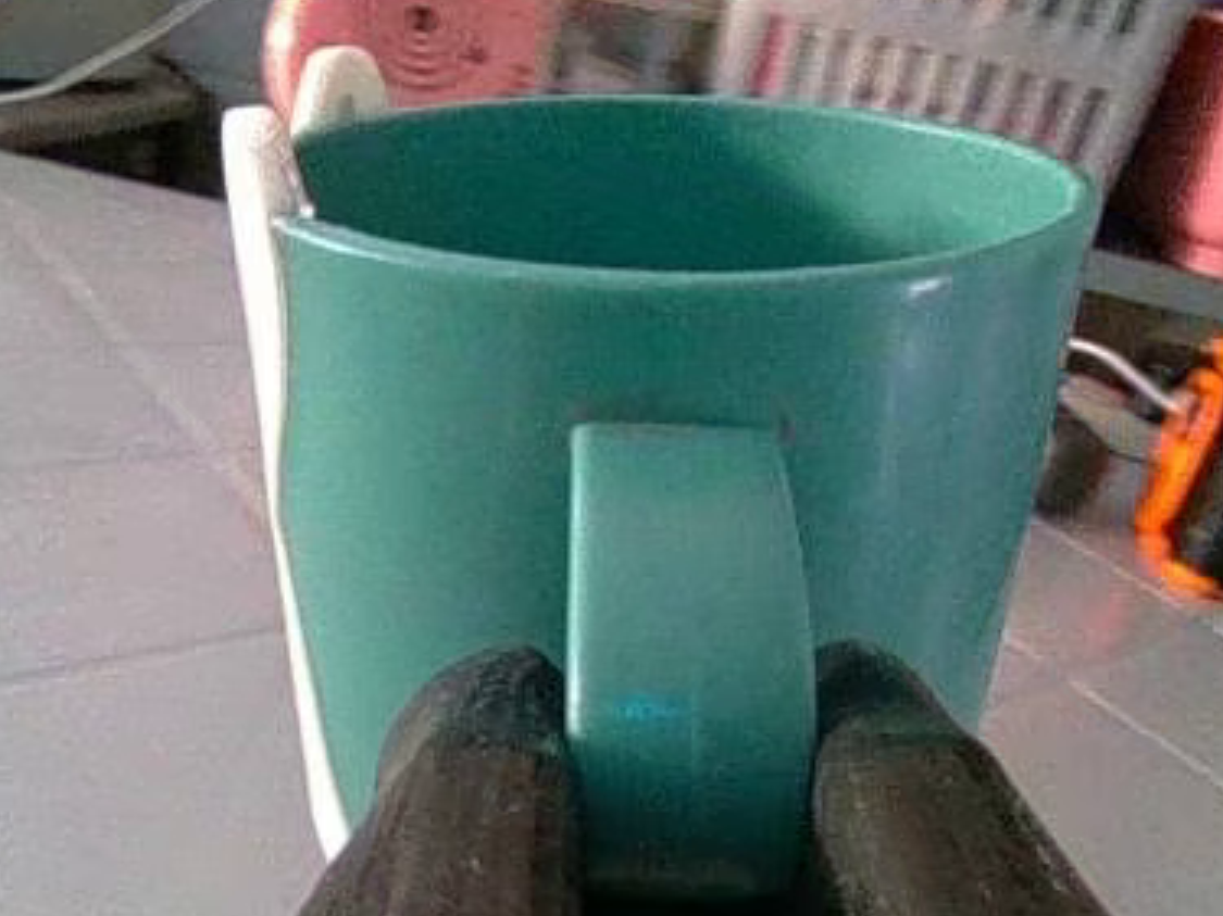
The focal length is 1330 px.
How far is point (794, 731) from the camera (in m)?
0.076
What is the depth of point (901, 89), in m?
0.692
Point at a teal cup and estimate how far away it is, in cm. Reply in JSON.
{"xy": [660, 386], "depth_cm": 9.9}
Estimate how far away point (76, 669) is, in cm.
30.7
